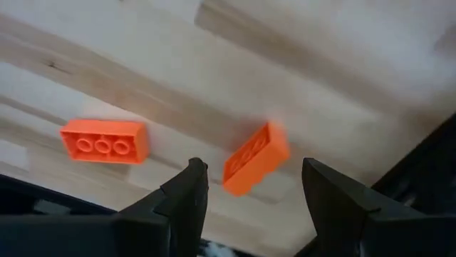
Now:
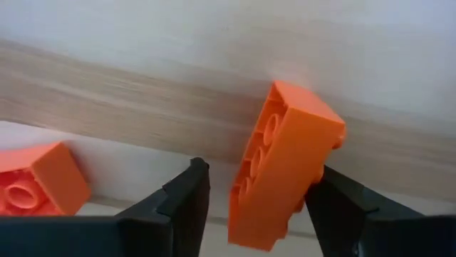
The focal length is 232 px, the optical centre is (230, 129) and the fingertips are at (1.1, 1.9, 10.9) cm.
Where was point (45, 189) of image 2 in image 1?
[136, 147]
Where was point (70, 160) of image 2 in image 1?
[145, 133]
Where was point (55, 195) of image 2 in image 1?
[138, 150]
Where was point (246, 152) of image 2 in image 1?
[241, 149]
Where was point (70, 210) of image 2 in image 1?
[140, 160]
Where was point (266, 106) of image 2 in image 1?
[259, 132]
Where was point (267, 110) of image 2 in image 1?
[259, 135]
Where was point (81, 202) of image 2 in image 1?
[144, 157]
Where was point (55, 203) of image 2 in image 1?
[138, 154]
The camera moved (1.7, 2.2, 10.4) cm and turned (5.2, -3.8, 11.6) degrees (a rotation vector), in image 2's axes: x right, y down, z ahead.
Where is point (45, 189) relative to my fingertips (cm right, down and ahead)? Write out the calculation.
In image 1: (136, 147)
Lens distortion: small
Corrected for the turn = (136, 147) rotated by (-5.2, 3.8, -11.6) degrees = (160, 185)
Shift in x = 160 - 45 = 115 px
Pixels from centre = 160 - 230 = -70 px
Depth = (focal length · move right - pixels from centre · move ahead) / shift = (232 · 1.7 - (-70) · 10.4) / 115 = (394.4 - (-728)) / 115 = 1122.4 / 115 = 9.8 cm
Right of the camera ≈ -7.9 cm
Down from the camera ≈ 2.6 cm
Offset = (right, down, depth) - fingertips = (-7.9, 2.6, 9.8) - (1.1, 1.9, 10.9) = (-9.0, 0.7, -1.1) cm
Between the fingers? no
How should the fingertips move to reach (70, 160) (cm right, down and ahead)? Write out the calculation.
In image 1: (145, 133)
Lens distortion: small
Corrected for the turn = (145, 133) rotated by (-5.2, 3.8, -11.6) degrees = (166, 169)
Shift in x = 166 - 70 = 96 px
Pixels from centre = 166 - 230 = -64 px
Depth = (focal length · move right - pixels from centre · move ahead) / shift = (232 · 1.7 - (-64) · 10.4) / 96 = (394.4 - (-665.6)) / 96 = 1060 / 96 = 11.0 cm
Right of the camera = (x - centre x) · depth / focal length = (70 - 230) · 11.0 / 232 = -7.6 cm
Down from the camera = (y - centre y) · depth / focal length = (160 - 129) · 11.0 / 232 = 1.5 cm
Offset = (right, down, depth) - fingertips = (-7.6, 1.5, 11.0) - (1.1, 1.9, 10.9) = (-8.7, -0.4, 0.1) cm
Between the fingers? no
